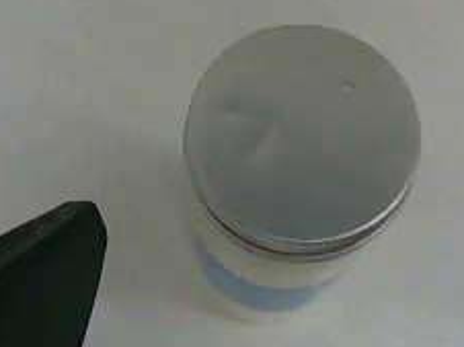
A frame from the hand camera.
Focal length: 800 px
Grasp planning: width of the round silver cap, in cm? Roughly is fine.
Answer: 6
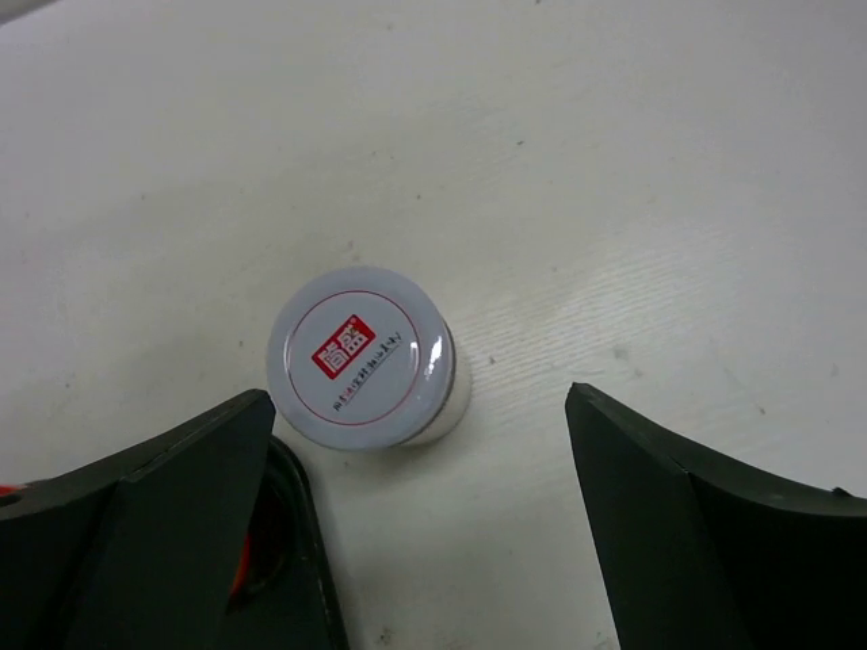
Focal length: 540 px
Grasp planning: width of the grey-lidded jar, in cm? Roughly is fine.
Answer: 6
